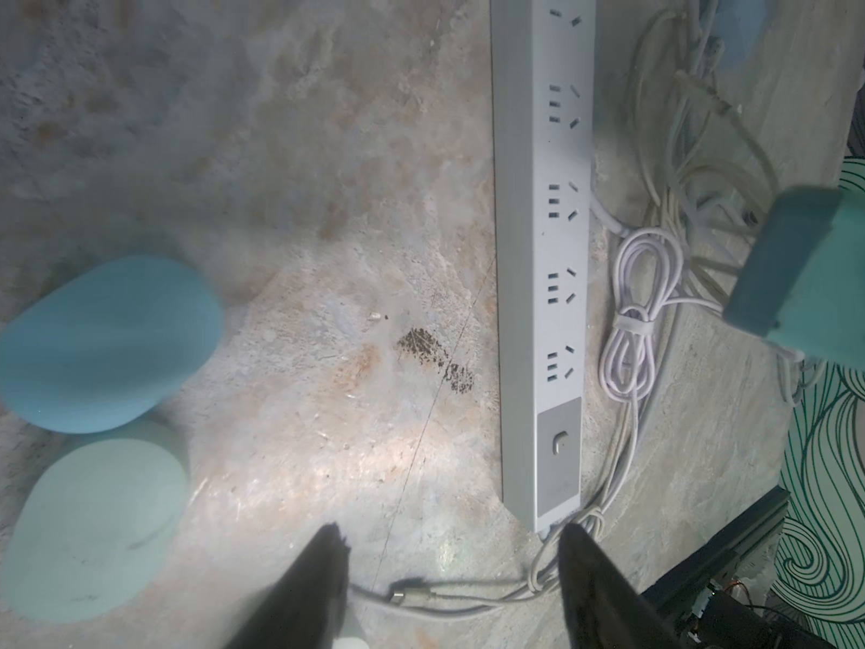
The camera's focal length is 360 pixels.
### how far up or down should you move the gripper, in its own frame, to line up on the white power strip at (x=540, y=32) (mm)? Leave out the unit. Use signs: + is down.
-127

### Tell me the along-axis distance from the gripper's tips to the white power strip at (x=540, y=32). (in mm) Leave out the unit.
145

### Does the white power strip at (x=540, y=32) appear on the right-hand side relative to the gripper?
Yep

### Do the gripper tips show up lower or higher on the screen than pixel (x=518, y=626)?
Higher

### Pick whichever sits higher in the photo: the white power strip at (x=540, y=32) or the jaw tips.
The white power strip at (x=540, y=32)

